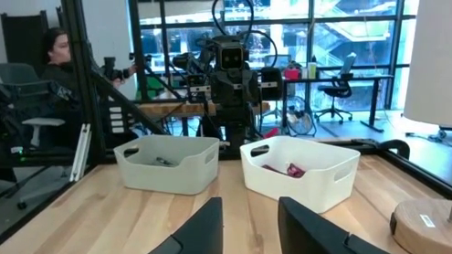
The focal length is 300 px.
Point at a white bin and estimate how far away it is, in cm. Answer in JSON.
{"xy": [320, 190], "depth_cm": 45.6}
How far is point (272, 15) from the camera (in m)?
4.091
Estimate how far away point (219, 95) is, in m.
0.578
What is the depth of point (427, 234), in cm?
36.2
